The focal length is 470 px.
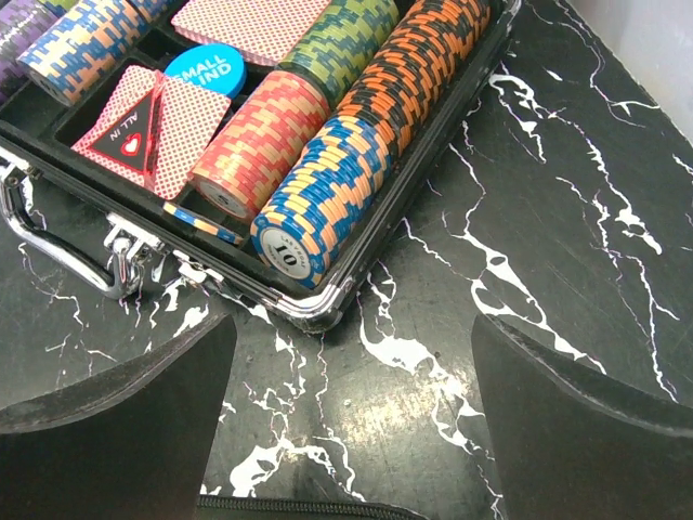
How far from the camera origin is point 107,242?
217 mm

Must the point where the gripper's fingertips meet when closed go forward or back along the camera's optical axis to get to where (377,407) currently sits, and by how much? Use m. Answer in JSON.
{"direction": "forward", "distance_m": 0.053}

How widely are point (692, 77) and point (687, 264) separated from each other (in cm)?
11.2

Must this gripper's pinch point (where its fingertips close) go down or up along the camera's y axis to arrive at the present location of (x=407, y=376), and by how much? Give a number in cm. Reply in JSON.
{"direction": "down", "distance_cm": 3.0}

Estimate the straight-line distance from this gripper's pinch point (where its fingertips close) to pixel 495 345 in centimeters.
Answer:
4.5

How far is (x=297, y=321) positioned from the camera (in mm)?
191

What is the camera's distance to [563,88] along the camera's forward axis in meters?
0.26

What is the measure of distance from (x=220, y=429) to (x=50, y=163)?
0.16 m

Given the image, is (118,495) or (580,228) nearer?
(118,495)

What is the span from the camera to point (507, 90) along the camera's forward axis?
0.26 m

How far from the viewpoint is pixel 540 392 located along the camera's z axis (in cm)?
9.3

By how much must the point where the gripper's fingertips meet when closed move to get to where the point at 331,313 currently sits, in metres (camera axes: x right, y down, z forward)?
(-0.008, 0.001, 0.046)

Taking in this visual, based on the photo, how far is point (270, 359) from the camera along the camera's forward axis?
21.8cm

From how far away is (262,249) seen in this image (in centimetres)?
21.6

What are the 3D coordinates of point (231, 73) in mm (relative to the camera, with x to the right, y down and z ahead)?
(-64, -104, 263)

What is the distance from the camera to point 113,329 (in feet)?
0.77

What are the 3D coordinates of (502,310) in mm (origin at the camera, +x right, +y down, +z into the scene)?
(71, 23, 211)

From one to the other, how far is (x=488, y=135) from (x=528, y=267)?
0.257 ft

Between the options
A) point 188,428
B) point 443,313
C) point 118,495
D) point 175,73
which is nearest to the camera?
point 118,495

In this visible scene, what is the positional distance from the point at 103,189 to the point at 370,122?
132 mm

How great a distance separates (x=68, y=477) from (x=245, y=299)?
0.17m

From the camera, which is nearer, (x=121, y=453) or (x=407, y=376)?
(x=121, y=453)

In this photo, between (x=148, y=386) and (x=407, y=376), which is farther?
(x=407, y=376)

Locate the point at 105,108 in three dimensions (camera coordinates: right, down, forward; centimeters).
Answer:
(-14.2, -8.9, 27.9)

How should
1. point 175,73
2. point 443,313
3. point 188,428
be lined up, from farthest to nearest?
point 175,73
point 443,313
point 188,428

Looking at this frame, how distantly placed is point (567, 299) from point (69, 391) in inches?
7.68

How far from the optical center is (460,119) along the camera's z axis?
9.45 inches
